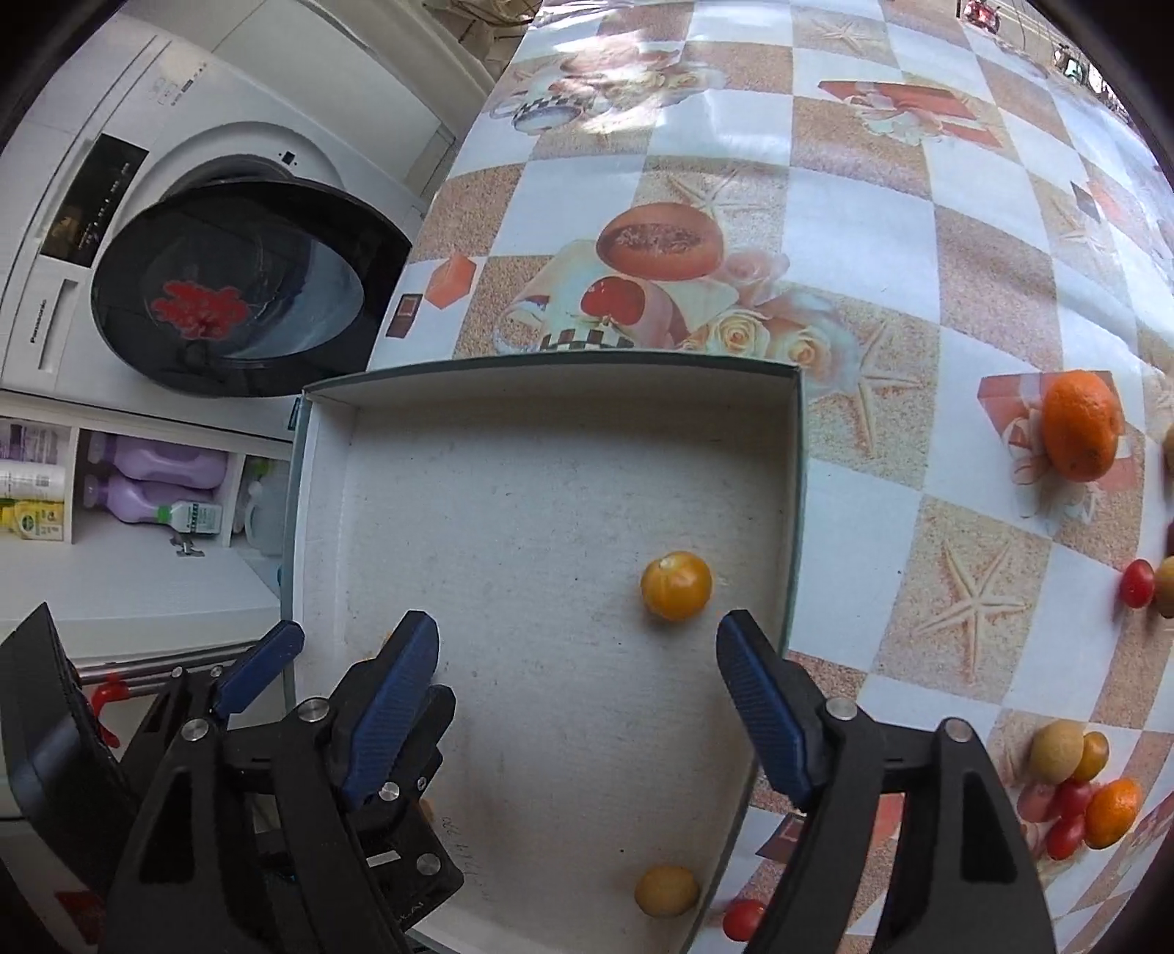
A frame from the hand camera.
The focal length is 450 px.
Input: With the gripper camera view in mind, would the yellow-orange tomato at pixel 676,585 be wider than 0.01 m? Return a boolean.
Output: True
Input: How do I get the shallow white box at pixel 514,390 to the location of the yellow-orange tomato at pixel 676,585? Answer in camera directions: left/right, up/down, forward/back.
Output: Right 0.053 m / down 0.067 m / back 0.031 m
